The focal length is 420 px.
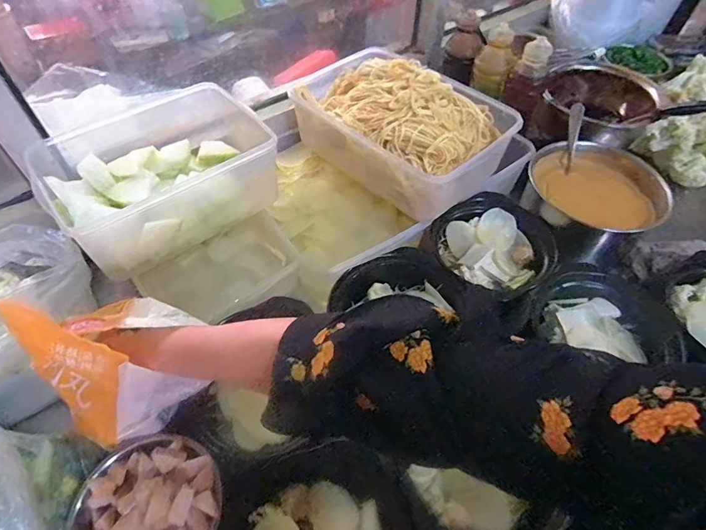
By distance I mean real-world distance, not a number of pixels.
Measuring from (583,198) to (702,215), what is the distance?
28.4 cm

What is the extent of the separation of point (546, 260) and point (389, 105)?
317mm

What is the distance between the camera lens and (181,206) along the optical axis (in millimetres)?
525

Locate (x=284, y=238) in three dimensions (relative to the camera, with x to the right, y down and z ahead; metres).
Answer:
(-0.098, -0.037, 0.596)

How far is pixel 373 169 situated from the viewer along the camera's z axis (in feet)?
1.97

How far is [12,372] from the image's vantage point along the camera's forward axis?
1.577 feet

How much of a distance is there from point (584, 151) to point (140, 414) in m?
0.73

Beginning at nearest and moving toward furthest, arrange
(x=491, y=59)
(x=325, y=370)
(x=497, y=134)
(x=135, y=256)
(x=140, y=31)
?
(x=325, y=370) → (x=135, y=256) → (x=497, y=134) → (x=491, y=59) → (x=140, y=31)

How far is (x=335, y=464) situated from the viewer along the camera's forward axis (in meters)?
0.45

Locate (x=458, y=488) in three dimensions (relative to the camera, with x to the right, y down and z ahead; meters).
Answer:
(0.109, 0.233, 0.442)

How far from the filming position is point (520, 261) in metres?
0.63

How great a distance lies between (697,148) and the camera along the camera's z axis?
81.6 centimetres

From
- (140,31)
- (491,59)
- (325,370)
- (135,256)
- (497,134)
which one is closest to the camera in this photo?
(325,370)

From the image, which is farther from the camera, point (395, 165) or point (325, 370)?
point (395, 165)

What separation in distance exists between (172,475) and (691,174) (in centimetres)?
95.9

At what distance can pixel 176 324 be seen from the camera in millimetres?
387

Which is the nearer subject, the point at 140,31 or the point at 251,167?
the point at 251,167

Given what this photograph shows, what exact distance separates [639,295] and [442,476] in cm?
35.6

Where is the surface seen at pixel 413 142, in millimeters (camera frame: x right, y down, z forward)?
(80, -164, 568)

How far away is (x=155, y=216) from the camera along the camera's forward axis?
1.660 feet

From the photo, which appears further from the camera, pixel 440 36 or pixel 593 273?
pixel 440 36

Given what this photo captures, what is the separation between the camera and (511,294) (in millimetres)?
590

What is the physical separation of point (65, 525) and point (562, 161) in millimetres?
809
